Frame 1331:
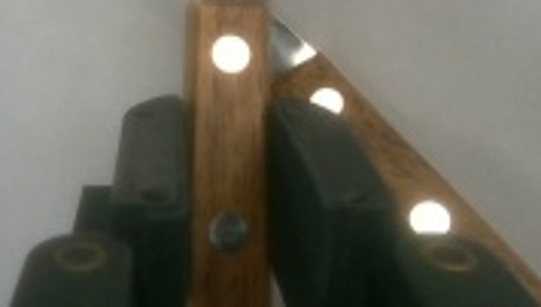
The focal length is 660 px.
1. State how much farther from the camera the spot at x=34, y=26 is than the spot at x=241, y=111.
50 mm.
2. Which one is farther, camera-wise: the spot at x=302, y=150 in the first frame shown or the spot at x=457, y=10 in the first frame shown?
The spot at x=457, y=10 in the first frame shown.
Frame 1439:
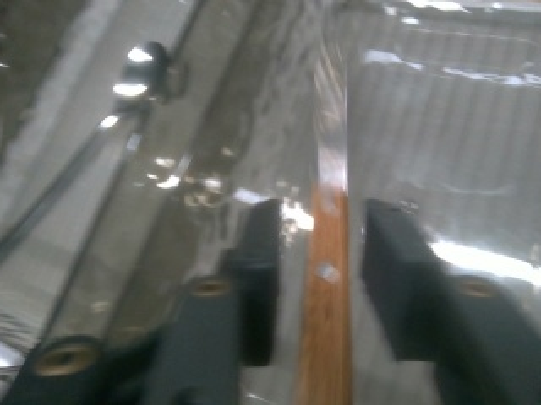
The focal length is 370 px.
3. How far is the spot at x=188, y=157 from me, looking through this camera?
227 mm.
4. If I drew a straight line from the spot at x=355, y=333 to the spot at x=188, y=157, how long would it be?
139 mm.
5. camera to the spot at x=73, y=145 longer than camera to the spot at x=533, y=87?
Yep.
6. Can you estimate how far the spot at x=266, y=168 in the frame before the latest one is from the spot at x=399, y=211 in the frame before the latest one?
20 mm.
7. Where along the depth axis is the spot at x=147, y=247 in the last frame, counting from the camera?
216 mm.
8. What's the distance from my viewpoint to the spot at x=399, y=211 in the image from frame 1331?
74 mm.
